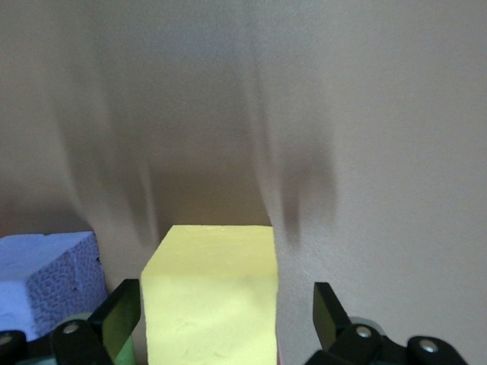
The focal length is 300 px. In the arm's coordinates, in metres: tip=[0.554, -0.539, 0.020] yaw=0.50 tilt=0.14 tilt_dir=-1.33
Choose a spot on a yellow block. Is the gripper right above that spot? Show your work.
Yellow block: pixel (210, 296)
Where the gripper would land: (227, 297)
Error right in the image ≈ -0.003 m
Error up in the image ≈ 0.023 m
Image right, in the arm's axes = (cos(yaw), sin(yaw)) = (cos(0.50), sin(0.50)) = (0.878, 0.479)
Image up, in the arm's axes = (-sin(yaw), cos(yaw)) = (-0.479, 0.878)
Move = error right × image right + error up × image up = -0.003 × (0.878, 0.479) + 0.023 × (-0.479, 0.878) = (-0.014, 0.019) m
Goal = tip + move = (0.554, -0.539) + (-0.014, 0.019) = (0.540, -0.520) m
Length of the move = √((-0.014)² + 0.019²) = 0.024 m
Lined up (within 0.02 m)? 0.024 ≥ 0.02, so no
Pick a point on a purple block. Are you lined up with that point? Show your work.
Purple block: pixel (46, 281)
Where the gripper would land: (227, 297)
Error right in the image ≈ -0.090 m
Error up in the image ≈ 0.019 m
Image right, in the arm's axes = (cos(yaw), sin(yaw)) = (cos(0.50), sin(0.50)) = (0.878, 0.479)
Image up, in the arm's axes = (-sin(yaw), cos(yaw)) = (-0.479, 0.878)
Move = error right × image right + error up × image up = -0.090 × (0.878, 0.479) + 0.019 × (-0.479, 0.878) = (-0.088, -0.026) m
Goal = tip + move = (0.554, -0.539) + (-0.088, -0.026) = (0.466, -0.565) m
Length of the move = √((-0.088)² + (-0.026)²) = 0.092 m
Lined up (within 0.02 m)? 0.092 ≥ 0.02, so no
